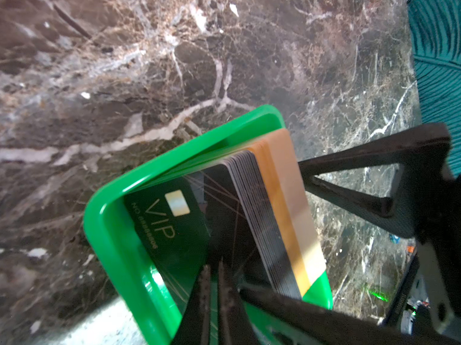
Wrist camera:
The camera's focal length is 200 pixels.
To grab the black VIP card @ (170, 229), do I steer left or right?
left

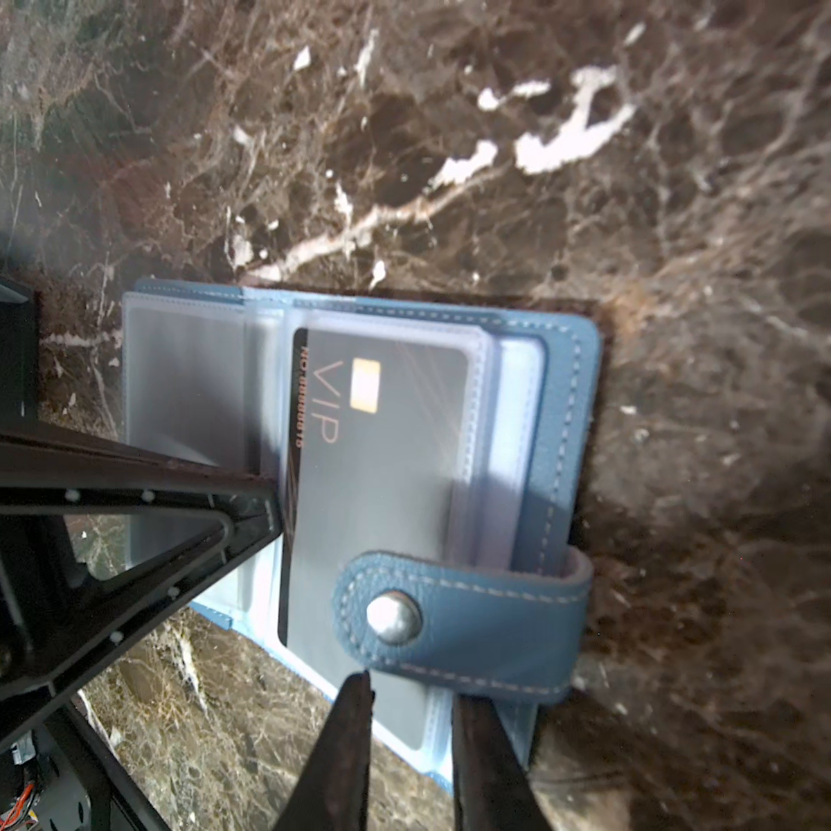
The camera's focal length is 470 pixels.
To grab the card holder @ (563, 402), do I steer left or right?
right

